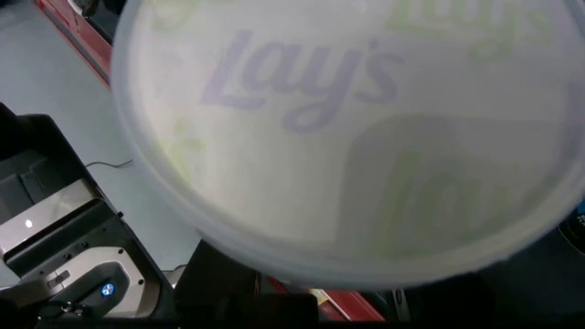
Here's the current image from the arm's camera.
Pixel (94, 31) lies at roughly 490 mm from the camera.
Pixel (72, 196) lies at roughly 472 mm from the camera.
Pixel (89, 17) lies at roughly 512 mm from the camera.
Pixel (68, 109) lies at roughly 1589 mm from the camera.
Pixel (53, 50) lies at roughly 1762 mm from the camera.
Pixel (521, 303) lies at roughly 250 mm from the camera.
